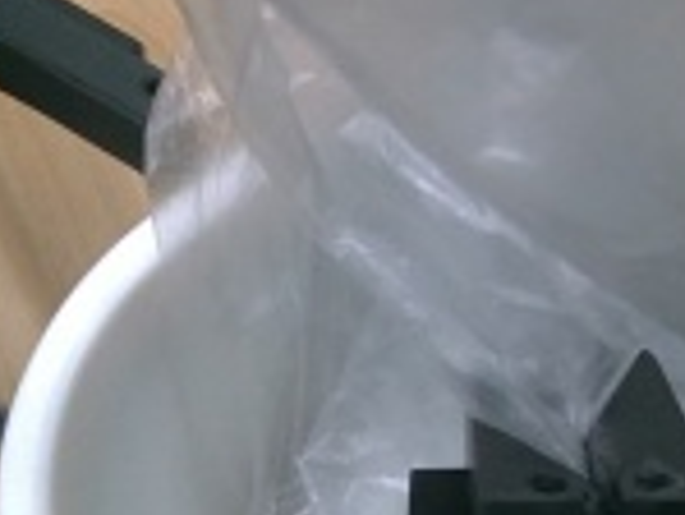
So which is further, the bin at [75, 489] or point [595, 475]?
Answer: The bin at [75, 489].
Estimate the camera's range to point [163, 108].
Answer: About 5.7 inches.
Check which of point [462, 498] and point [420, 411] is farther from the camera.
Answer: Point [420, 411].
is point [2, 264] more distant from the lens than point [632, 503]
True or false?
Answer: True.
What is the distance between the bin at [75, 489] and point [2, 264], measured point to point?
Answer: About 8.1 inches.
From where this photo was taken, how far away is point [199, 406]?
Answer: About 5.9 inches.
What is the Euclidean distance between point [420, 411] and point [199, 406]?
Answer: About 1.7 inches.
